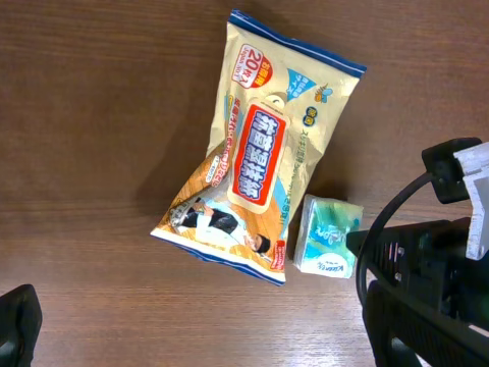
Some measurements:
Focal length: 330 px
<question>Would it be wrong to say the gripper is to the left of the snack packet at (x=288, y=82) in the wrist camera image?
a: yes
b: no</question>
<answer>b</answer>
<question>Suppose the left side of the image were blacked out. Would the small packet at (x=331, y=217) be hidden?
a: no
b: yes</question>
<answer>a</answer>
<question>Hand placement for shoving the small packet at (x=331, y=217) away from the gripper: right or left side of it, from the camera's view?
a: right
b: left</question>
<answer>b</answer>
